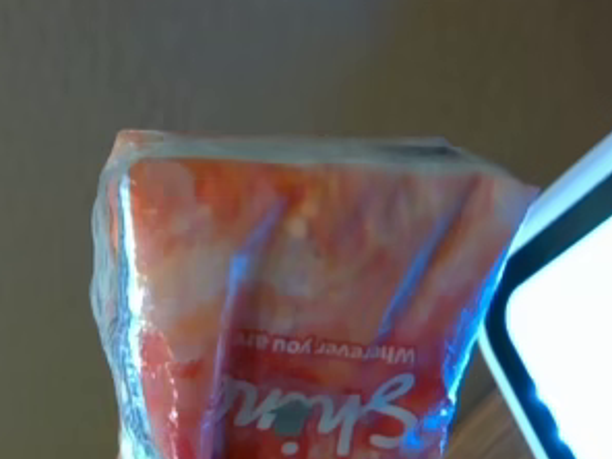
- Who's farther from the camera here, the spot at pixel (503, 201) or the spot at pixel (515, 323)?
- the spot at pixel (515, 323)
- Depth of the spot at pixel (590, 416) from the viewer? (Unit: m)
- 0.150 m
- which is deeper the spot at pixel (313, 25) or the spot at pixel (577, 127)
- the spot at pixel (577, 127)
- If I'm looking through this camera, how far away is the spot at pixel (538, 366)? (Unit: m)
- 0.161 m
